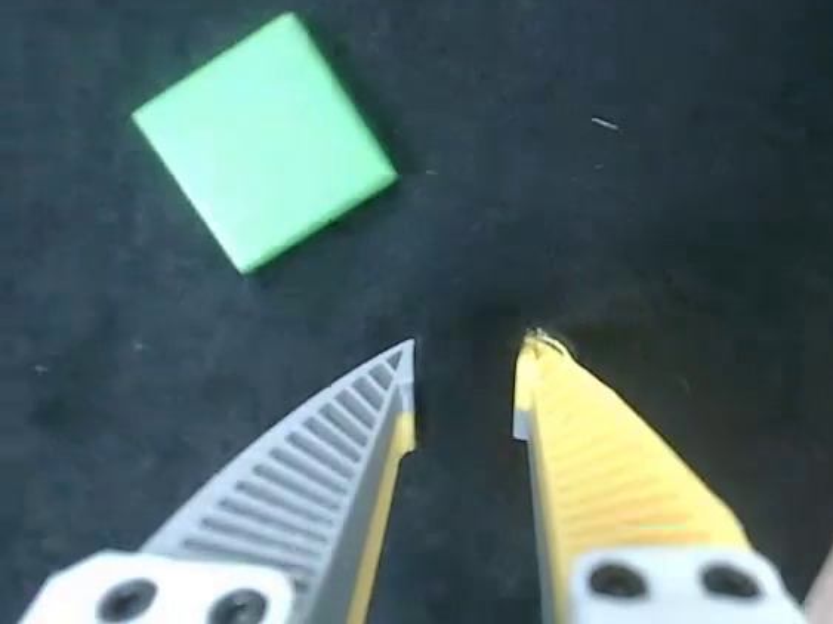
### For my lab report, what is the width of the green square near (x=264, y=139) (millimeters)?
About 35 mm across.

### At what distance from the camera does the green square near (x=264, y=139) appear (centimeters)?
12.1 cm, roughly.

